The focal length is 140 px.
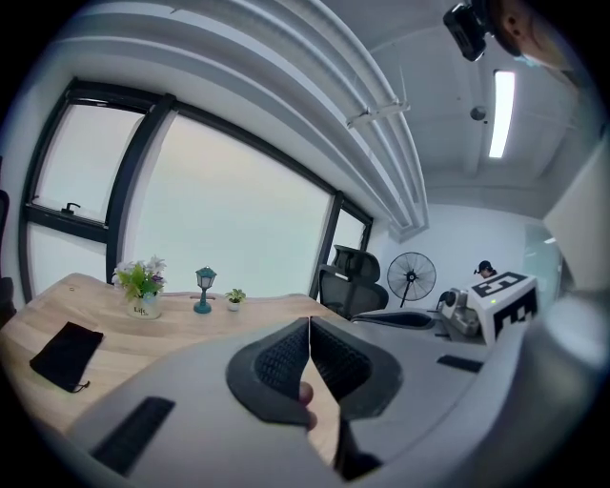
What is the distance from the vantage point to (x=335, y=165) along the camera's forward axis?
3.375 feet

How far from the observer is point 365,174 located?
4.389 feet

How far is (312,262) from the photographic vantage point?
1.48 meters

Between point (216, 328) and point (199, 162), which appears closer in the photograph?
point (216, 328)

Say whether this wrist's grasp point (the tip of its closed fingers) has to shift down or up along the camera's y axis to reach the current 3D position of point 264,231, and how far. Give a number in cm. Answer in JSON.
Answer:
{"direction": "up", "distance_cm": 16.3}

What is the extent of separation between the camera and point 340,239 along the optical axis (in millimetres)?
1685

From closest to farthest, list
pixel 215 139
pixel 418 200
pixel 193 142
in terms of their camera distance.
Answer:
1. pixel 193 142
2. pixel 215 139
3. pixel 418 200

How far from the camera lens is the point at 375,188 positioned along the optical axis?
1.51 meters

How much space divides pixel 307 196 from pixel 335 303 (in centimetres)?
96.9

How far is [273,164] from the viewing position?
1.05 meters

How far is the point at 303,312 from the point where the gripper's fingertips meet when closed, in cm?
71.0

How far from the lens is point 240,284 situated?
3.384 feet

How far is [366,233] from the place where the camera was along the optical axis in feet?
6.66

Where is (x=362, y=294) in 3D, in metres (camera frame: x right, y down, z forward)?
(0.288, 0.259, 0.706)

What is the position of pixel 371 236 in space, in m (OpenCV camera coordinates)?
(0.950, -0.122, 2.042)

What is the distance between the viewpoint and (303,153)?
3.228ft

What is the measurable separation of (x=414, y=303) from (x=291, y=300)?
2.43 meters

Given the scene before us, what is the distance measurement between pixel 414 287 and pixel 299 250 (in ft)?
6.27

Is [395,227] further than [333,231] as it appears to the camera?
Yes

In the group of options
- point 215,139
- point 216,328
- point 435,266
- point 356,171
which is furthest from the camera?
point 435,266

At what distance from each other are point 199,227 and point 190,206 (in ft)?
0.49

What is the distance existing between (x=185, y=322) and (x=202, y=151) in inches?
38.92

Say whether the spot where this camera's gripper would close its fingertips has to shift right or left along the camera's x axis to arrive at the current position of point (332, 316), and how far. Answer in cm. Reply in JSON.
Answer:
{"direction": "right", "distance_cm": 13.1}

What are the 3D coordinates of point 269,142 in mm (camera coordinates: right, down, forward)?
(-291, -774, 923)

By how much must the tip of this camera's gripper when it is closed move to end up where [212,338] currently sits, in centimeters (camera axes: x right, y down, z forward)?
(-31.2, 24.5, 24.6)

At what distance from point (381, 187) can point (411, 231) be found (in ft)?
4.69

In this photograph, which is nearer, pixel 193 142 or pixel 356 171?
pixel 193 142
